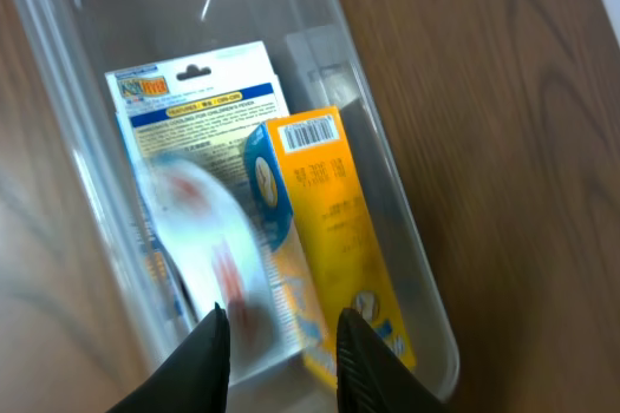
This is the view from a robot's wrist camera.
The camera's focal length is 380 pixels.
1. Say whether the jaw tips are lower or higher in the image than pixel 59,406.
In the image, the jaw tips appear higher than pixel 59,406.
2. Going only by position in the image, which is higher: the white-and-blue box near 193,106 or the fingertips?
The white-and-blue box near 193,106 is higher in the image.
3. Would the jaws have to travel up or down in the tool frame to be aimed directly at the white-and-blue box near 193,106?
Shift up.
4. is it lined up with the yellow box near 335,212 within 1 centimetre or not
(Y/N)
N
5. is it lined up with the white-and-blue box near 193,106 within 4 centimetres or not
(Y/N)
N
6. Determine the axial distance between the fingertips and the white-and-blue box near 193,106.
The white-and-blue box near 193,106: 15.6 centimetres.
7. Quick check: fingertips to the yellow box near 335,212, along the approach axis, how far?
The yellow box near 335,212 is 9.3 centimetres ahead.
